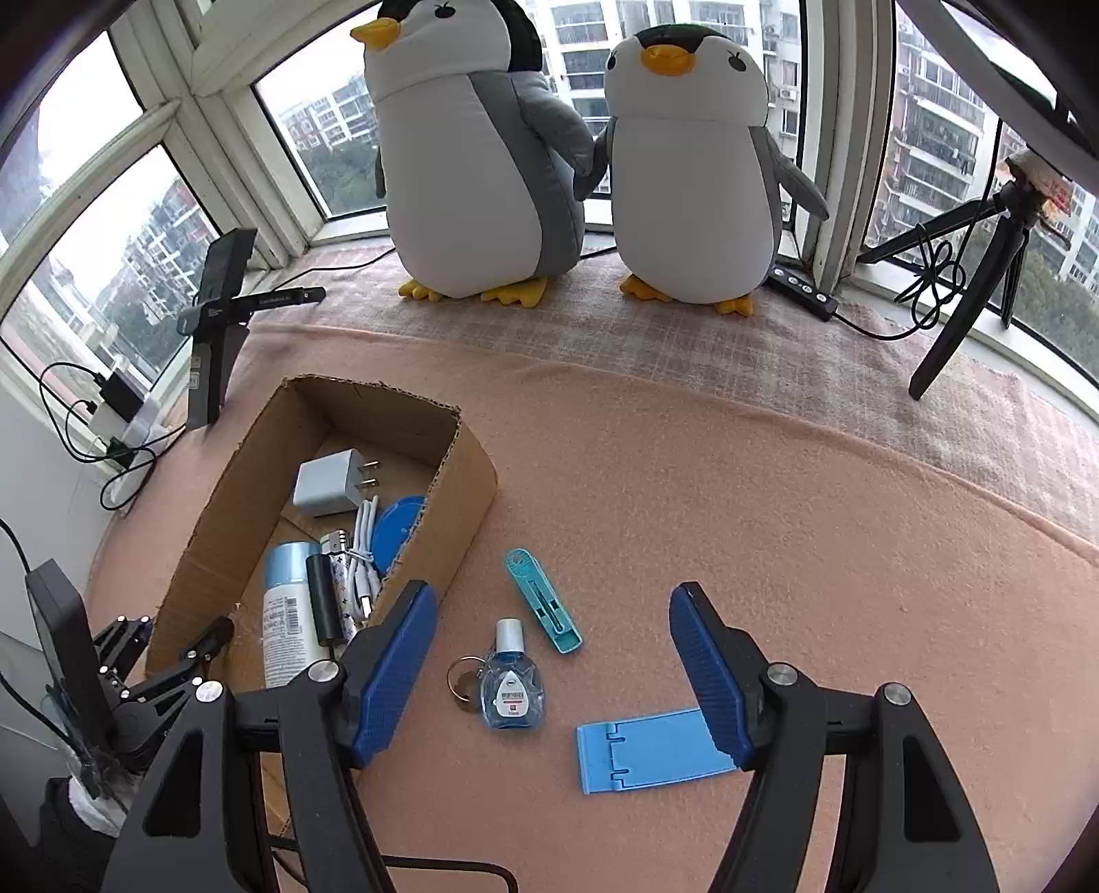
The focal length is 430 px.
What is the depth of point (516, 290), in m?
0.329
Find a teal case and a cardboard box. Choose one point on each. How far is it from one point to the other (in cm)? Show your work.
Teal case: at (543, 598), depth ~ 20.1 cm
Cardboard box: at (454, 495), depth ~ 20.1 cm
Difference across the image ~ 6.6 cm
Depth difference = 20.1 - 20.1 = 0.0 cm
Distance = sqrt(difference across the image**2 + depth difference**2) = sqrt(6.6**2 + 0.0**2) = 6.6 cm
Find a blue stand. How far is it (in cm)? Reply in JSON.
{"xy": [646, 756], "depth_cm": 16.0}
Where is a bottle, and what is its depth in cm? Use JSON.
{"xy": [286, 619], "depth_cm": 19.1}
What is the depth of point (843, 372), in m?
0.252
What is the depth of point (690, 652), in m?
0.092
